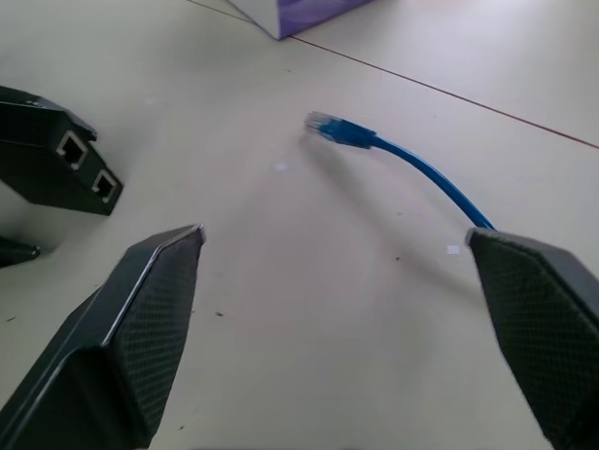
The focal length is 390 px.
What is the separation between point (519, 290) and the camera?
0.079 meters

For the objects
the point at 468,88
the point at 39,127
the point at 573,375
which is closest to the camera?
the point at 573,375

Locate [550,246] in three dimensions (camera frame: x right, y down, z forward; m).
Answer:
(0.050, 0.004, 0.077)

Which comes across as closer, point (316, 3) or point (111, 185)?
point (111, 185)

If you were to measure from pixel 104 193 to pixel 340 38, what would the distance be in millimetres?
192

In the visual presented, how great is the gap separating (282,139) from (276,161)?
0.63 inches

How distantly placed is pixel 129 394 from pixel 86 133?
0.182m

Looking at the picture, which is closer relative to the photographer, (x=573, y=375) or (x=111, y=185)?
(x=573, y=375)

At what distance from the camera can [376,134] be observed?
20.8cm

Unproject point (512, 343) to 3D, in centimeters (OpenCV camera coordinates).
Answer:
(4.5, 2.5, 8.1)

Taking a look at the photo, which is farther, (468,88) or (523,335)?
(468,88)

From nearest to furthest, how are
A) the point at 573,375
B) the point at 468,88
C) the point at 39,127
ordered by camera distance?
1. the point at 573,375
2. the point at 39,127
3. the point at 468,88

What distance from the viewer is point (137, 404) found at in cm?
6.3

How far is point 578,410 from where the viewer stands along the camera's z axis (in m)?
0.063

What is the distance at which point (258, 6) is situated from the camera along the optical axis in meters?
0.263

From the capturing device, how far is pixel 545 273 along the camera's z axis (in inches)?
2.83

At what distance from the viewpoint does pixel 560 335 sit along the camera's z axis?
67 millimetres

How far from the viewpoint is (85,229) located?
0.582 ft

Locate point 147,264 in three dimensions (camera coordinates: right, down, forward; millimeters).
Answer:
(-28, 7, 70)

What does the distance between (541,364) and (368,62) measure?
22.3 cm

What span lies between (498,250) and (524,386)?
1.13 inches

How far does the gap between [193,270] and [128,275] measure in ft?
0.088

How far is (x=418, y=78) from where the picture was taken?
0.240 m
